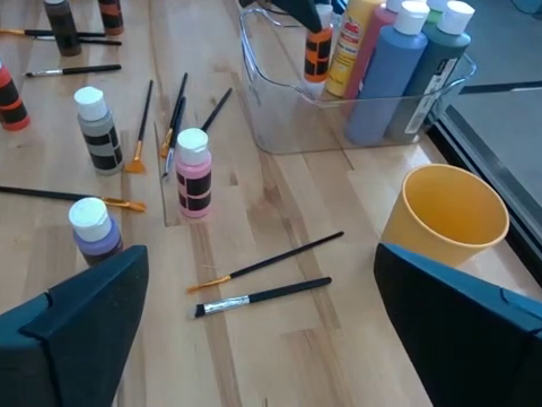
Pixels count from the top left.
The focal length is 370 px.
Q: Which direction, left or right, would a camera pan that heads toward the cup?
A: right
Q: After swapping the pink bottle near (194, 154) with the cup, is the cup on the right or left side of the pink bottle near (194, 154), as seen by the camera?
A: left
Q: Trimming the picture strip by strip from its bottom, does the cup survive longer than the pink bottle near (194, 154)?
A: no
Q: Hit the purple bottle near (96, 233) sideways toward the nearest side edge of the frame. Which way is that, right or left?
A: left
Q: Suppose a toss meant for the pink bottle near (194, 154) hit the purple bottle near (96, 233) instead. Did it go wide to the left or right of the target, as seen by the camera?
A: left
